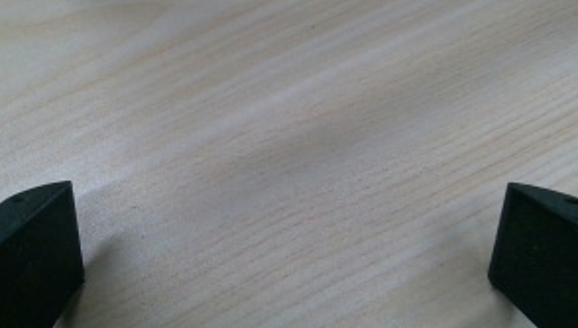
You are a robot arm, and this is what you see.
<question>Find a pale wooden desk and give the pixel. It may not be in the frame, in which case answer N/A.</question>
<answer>(301,109)</answer>
